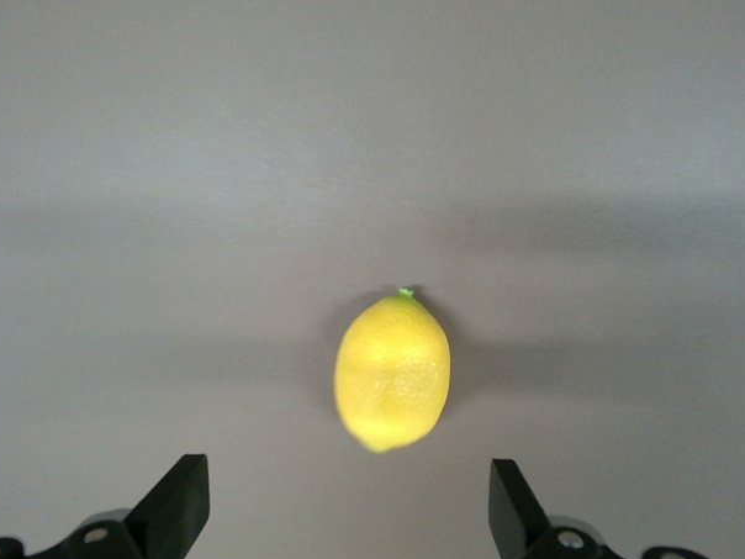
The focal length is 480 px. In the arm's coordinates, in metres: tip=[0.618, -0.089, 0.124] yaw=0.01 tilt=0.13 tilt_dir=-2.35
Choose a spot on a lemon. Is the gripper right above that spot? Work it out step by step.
Lemon: at (394, 352)
Where the gripper would land: (373, 399)
Offset right in the picture ≈ 0.010 m
Offset up in the picture ≈ 0.025 m
Picture right, in the arm's axes = (cos(yaw), sin(yaw)) = (cos(0.01), sin(0.01)) = (1.000, 0.010)
Picture up, in the arm's axes = (-sin(yaw), cos(yaw)) = (-0.010, 1.000)
Move = offset right × picture right + offset up × picture up = 0.010 × (1.000, 0.010) + 0.025 × (-0.010, 1.000) = (0.010, 0.025) m
Target = tip + move = (0.618, -0.089) + (0.010, 0.025) = (0.628, -0.064) m
Distance to move = √(0.010² + 0.025²) = 0.027 m
Lined up (within 0.02 m)? 0.027 ≥ 0.02, so no
